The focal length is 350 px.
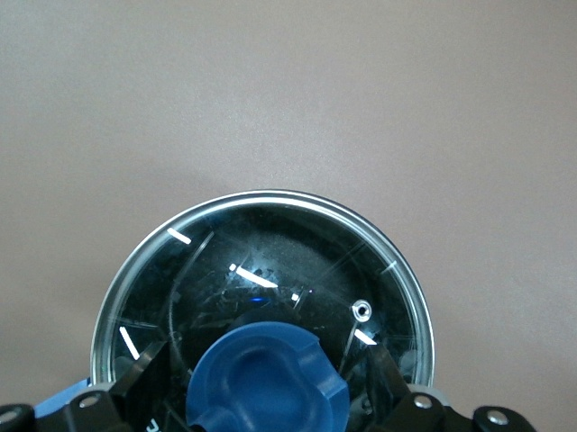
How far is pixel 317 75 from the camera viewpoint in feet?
0.868

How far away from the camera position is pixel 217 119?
10.22 inches

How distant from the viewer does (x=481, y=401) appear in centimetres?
26.8

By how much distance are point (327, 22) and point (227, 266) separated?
200 mm

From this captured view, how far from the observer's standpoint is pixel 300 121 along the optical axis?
0.863 ft

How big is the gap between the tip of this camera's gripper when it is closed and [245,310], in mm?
43

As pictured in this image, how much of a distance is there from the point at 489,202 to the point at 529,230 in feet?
0.130

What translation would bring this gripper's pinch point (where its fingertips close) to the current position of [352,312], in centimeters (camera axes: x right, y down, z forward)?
(4.6, -0.8, 3.9)

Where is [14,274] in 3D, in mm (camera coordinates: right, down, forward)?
(-199, 39, 250)

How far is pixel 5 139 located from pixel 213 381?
9.67 inches

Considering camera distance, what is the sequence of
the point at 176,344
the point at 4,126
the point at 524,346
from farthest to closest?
1. the point at 524,346
2. the point at 4,126
3. the point at 176,344

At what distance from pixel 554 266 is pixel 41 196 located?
0.393 meters

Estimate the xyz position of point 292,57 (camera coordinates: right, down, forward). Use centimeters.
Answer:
(0.1, -12.4, 26.4)

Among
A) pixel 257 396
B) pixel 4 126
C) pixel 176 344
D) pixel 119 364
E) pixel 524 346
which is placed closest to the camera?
pixel 257 396

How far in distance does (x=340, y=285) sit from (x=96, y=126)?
0.684ft

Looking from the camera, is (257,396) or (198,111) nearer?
(257,396)

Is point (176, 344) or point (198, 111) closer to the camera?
point (176, 344)

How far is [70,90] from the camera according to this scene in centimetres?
25.4

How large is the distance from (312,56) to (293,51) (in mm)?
15

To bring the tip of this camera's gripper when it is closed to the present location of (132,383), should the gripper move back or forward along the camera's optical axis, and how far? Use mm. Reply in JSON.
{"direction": "back", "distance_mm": 48}

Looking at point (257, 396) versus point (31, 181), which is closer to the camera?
point (257, 396)

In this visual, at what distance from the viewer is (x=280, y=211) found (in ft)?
0.607

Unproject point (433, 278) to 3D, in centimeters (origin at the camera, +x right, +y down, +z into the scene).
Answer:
(10.9, 4.5, 26.7)

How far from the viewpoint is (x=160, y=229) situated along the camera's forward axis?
176 millimetres

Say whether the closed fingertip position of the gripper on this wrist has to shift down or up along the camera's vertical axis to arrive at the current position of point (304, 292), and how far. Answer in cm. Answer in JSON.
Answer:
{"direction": "up", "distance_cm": 2.0}

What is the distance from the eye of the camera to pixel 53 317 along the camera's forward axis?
251mm

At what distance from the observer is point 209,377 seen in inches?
5.04
